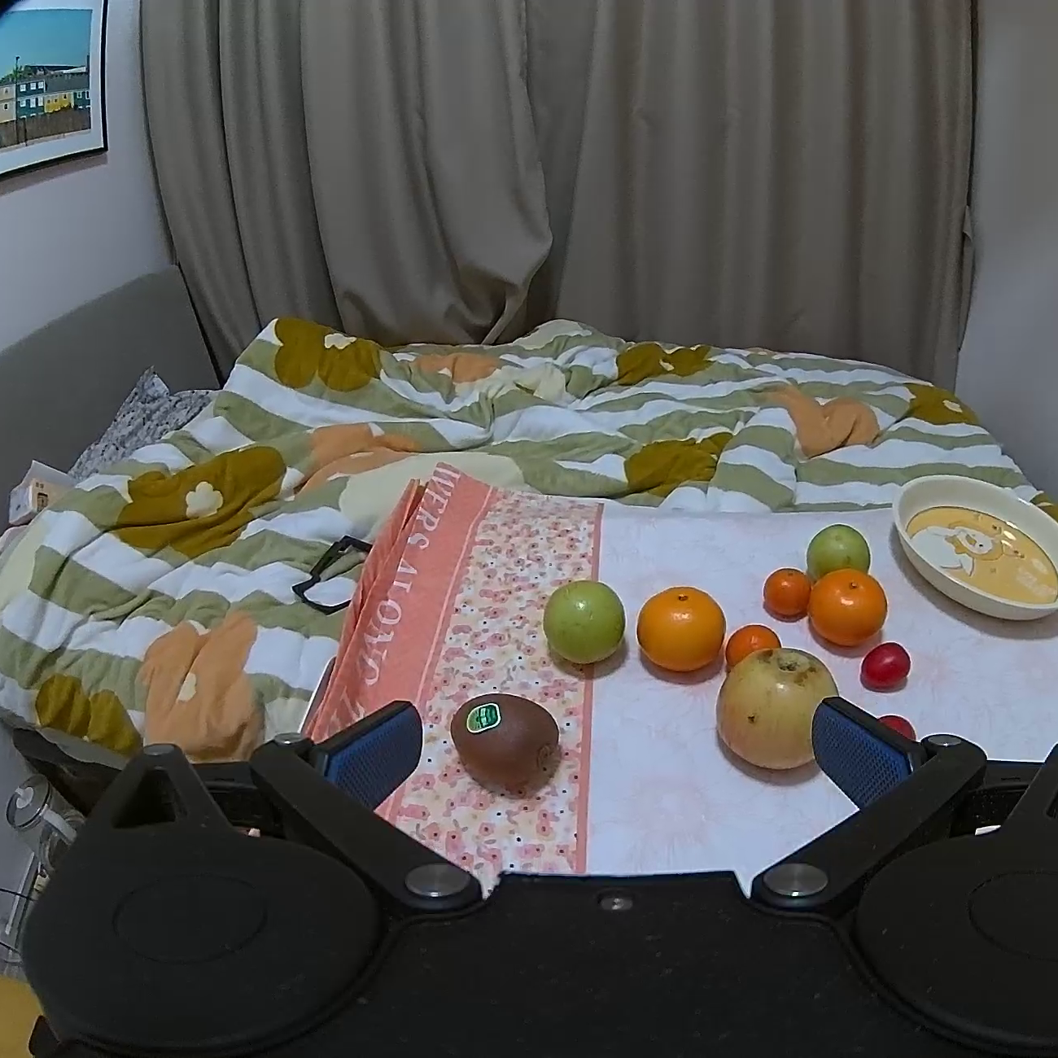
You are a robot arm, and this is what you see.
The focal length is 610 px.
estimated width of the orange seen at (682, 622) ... 5.8 cm
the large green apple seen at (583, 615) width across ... 5.3 cm
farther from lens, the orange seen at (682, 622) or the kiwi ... the orange
